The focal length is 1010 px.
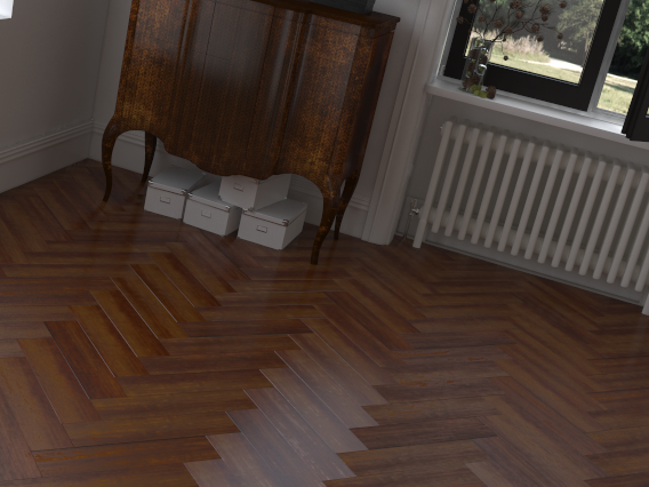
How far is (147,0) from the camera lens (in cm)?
484

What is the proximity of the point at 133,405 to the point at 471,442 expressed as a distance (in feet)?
3.97

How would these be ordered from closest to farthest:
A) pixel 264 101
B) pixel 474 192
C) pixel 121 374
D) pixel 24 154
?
pixel 121 374
pixel 264 101
pixel 24 154
pixel 474 192

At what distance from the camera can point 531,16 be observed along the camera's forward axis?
5.31 m

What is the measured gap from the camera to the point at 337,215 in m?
5.40

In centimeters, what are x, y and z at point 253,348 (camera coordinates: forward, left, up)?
(397, 28, -41)

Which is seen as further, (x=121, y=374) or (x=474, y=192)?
(x=474, y=192)

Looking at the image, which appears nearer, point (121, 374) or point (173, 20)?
point (121, 374)

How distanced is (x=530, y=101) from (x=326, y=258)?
1393 millimetres

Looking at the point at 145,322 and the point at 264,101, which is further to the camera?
the point at 264,101

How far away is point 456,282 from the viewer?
5223 millimetres

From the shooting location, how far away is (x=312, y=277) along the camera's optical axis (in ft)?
15.9

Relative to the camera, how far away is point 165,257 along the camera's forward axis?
4.66 meters

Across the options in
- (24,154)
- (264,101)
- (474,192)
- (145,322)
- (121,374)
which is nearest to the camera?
(121,374)

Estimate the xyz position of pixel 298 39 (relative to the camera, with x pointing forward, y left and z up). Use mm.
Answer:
(4663, 120, 940)

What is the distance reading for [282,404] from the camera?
360cm

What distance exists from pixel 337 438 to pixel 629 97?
18.5ft

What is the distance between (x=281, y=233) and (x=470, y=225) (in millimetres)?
1134

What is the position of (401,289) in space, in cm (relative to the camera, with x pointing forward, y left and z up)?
(495, -37, -22)

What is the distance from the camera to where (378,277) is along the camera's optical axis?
16.6 ft

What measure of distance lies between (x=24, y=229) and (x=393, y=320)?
174cm

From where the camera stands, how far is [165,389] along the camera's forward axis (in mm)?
3506

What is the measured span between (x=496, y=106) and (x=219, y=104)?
1.41m
